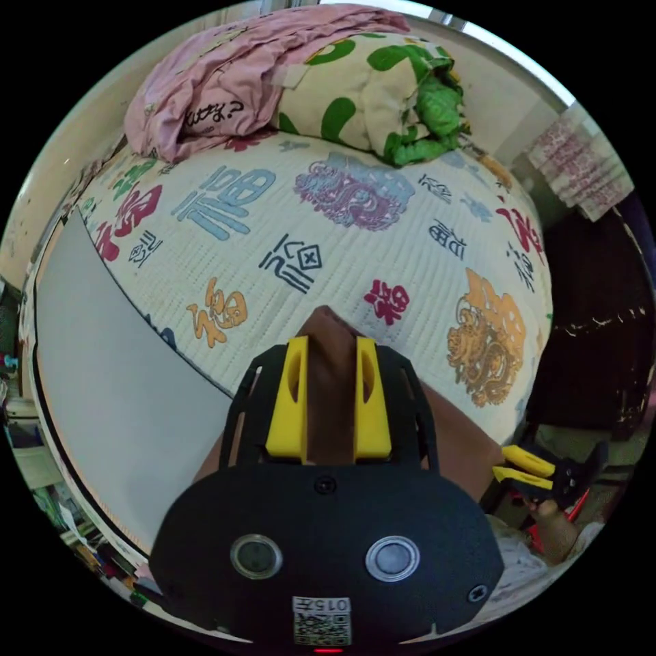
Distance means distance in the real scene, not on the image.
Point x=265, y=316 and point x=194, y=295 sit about 3.3 in from each other.
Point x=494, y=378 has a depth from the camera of 7.5 in.
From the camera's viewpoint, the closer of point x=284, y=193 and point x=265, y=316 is point x=265, y=316.
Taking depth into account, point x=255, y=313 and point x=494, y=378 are 11.6 in apart.
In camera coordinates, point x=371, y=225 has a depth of 8.1 in.
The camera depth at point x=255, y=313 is 6.8 in.
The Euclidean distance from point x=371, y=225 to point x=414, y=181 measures 6.2 in.
